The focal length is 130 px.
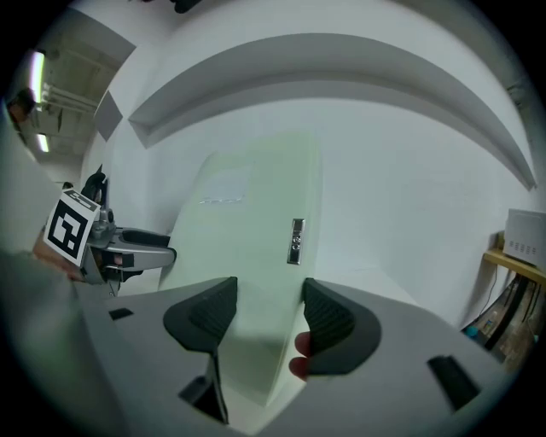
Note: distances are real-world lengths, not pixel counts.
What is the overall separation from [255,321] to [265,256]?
2.45 inches

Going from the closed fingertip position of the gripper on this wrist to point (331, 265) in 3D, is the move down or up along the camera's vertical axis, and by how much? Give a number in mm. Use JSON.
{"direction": "down", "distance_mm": 101}

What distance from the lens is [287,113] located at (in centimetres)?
35.7

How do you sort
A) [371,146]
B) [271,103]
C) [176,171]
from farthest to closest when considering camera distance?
[176,171] → [271,103] → [371,146]

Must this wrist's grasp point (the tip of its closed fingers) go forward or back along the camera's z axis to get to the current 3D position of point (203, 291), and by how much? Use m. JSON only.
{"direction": "back", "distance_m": 0.031}

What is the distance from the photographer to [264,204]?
127 mm

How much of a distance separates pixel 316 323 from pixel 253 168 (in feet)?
0.530

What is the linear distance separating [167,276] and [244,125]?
0.471 m

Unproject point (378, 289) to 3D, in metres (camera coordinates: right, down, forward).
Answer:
(0.256, 0.182, 0.239)

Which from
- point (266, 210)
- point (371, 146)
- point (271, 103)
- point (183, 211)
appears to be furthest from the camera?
point (271, 103)

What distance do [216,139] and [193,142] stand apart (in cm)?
12.1

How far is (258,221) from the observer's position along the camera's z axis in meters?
0.124

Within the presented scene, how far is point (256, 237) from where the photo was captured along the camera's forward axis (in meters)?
0.120

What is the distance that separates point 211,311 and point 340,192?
385 mm

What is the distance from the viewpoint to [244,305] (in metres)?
0.104

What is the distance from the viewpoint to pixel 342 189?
0.343m

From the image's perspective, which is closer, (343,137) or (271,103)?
(343,137)

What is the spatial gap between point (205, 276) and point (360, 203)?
0.403 m

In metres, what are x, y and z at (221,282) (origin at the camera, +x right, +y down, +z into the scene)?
(-0.044, 0.056, 0.097)

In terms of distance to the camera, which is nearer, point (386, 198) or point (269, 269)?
point (269, 269)

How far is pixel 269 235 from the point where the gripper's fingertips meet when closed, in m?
0.036

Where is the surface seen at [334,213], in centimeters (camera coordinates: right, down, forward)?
(17.6, -0.6, 35.2)

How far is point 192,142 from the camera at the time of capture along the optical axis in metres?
0.438

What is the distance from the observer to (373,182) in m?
0.322

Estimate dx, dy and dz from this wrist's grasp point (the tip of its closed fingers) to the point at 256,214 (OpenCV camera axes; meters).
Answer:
(-0.010, -0.054, 0.020)

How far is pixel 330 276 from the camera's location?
33.5 cm
